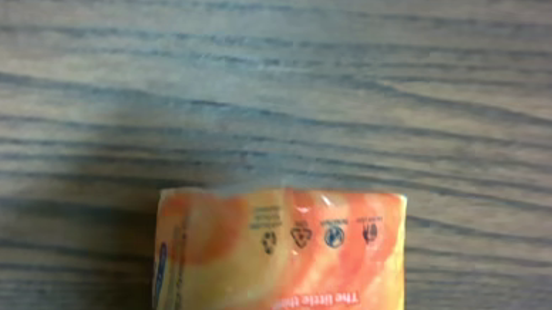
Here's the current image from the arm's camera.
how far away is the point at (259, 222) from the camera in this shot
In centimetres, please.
8.6 centimetres
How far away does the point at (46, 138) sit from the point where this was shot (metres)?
0.111 metres
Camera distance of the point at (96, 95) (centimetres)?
11.4 centimetres
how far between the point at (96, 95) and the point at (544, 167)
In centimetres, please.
13.0 centimetres
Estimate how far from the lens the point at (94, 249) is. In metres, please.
0.113 metres
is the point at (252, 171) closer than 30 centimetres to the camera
yep
